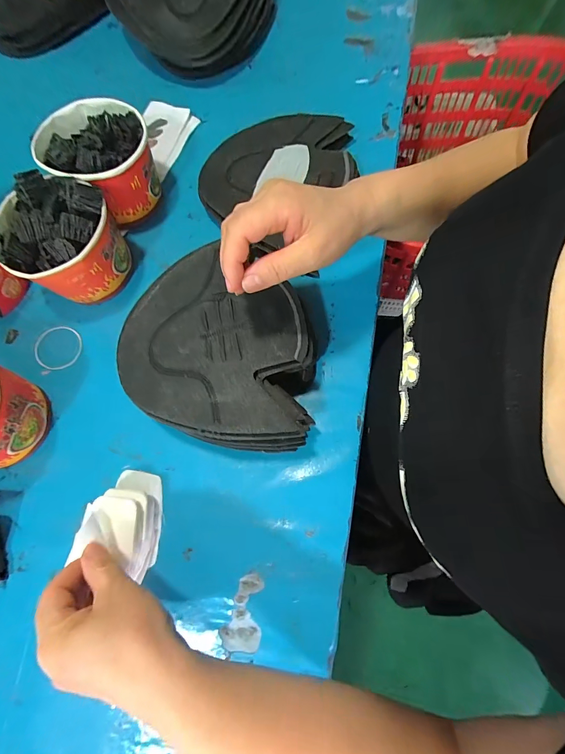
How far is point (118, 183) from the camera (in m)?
0.36
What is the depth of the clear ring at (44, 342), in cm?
39.4
